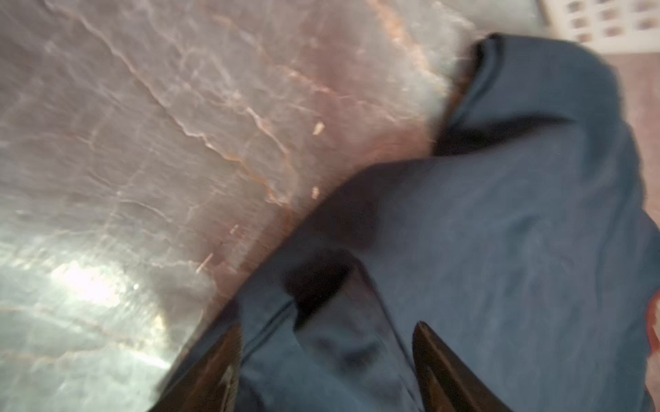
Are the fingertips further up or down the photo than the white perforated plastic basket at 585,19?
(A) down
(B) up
A
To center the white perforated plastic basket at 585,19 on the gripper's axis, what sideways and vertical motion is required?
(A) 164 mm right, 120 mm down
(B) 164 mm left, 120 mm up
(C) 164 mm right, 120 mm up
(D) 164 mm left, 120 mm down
C
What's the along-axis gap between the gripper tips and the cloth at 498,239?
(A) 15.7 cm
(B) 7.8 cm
B
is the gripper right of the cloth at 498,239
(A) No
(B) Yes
A
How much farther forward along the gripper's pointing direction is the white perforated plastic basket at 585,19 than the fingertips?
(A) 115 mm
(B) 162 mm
A
